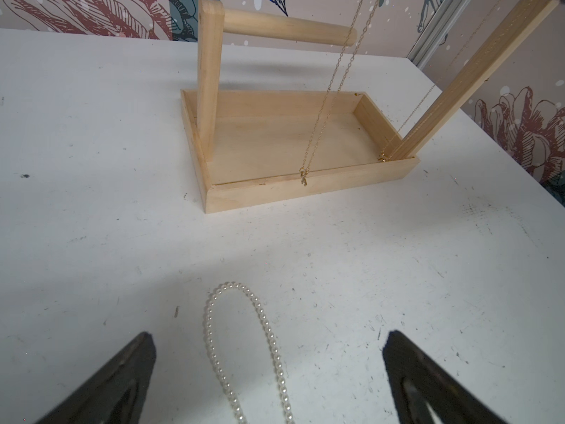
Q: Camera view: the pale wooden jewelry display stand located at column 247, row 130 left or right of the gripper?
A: The answer is left.
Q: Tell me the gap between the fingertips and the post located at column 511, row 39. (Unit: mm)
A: Around 323mm, I'd say.
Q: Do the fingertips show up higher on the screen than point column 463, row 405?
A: Yes.
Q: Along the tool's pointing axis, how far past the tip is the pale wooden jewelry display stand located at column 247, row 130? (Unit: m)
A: About 0.284m.
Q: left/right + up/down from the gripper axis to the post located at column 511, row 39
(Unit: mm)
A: It's 225mm to the right and 119mm up.
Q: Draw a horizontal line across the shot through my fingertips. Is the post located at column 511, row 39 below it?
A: No.
